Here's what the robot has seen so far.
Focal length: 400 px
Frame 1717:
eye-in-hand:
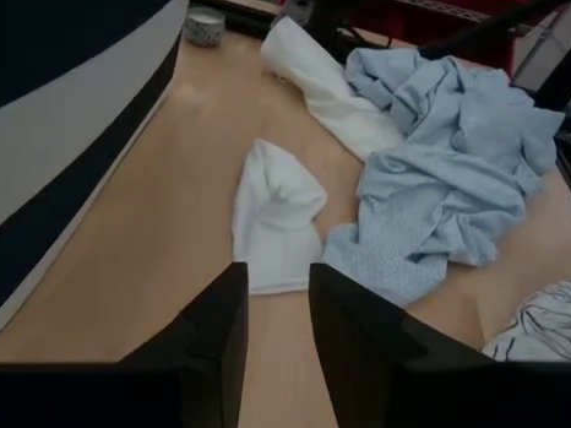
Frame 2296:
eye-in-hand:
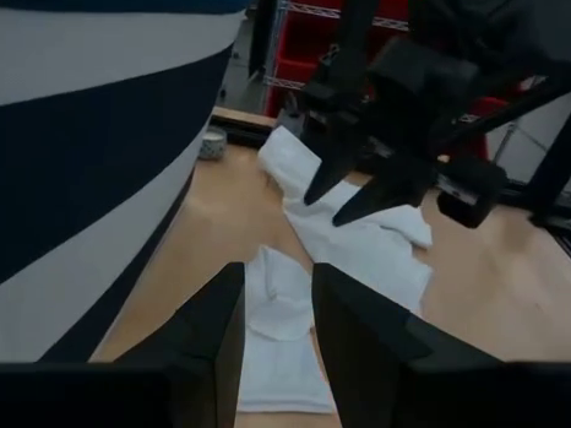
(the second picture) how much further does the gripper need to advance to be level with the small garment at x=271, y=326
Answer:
roughly 7.6 inches
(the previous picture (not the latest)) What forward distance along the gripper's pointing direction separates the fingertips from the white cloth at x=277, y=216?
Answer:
roughly 9.6 inches
